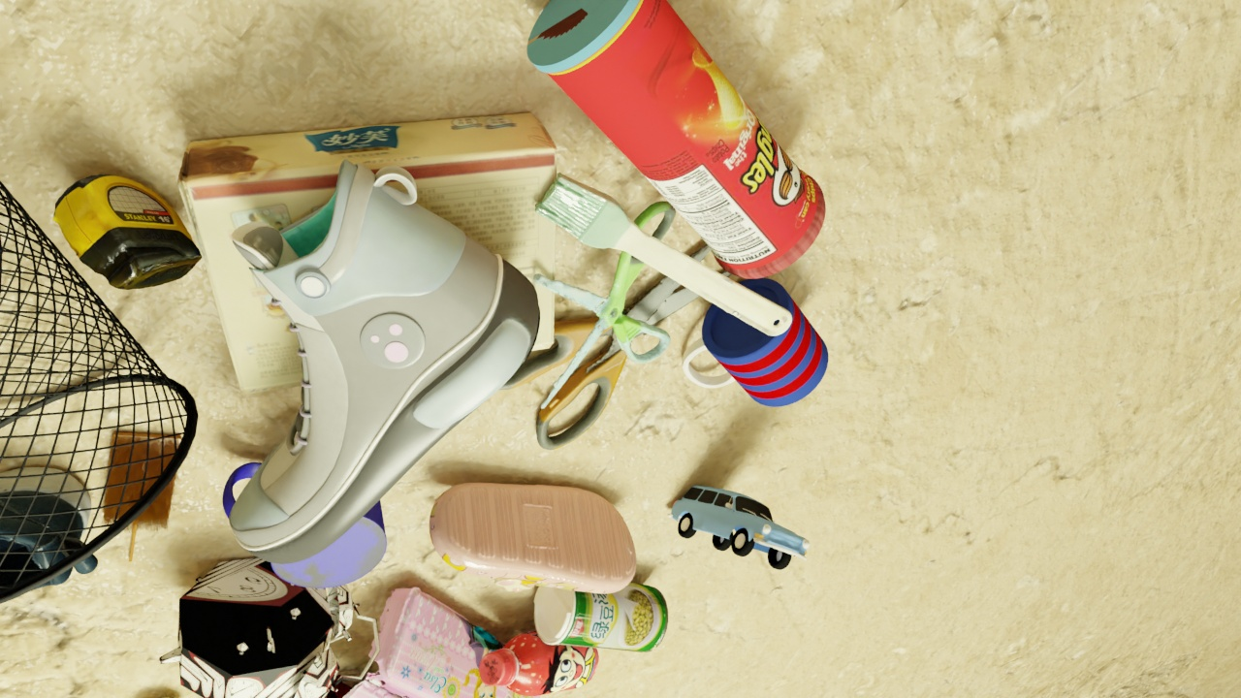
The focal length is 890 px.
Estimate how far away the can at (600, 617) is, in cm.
87.0
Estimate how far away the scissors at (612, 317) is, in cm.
63.0
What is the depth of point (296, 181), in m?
0.533
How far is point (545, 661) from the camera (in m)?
0.833
